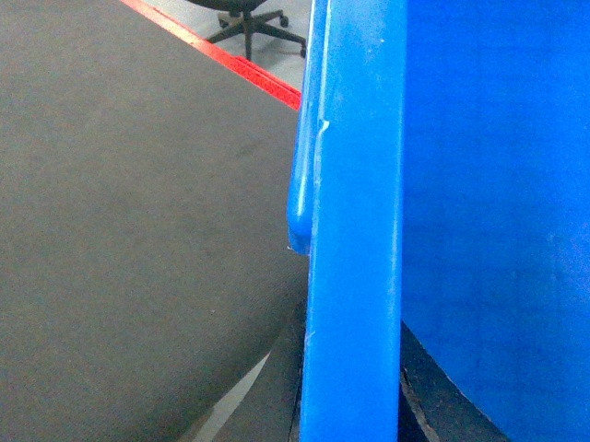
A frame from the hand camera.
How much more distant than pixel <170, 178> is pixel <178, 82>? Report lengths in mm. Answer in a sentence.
From the viewpoint, pixel <178, 82> is farther than pixel <170, 178> by approximately 124mm.
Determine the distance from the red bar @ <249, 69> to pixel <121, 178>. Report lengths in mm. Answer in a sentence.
Between the red bar @ <249, 69> and pixel <121, 178>, the distance is 292mm.
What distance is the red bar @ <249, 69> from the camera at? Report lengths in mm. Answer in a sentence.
The z-distance from the camera to the red bar @ <249, 69> is 618mm.
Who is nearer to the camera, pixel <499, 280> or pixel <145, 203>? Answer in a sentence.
Pixel <499, 280> and pixel <145, 203> differ in depth, and the closer of them is pixel <499, 280>.
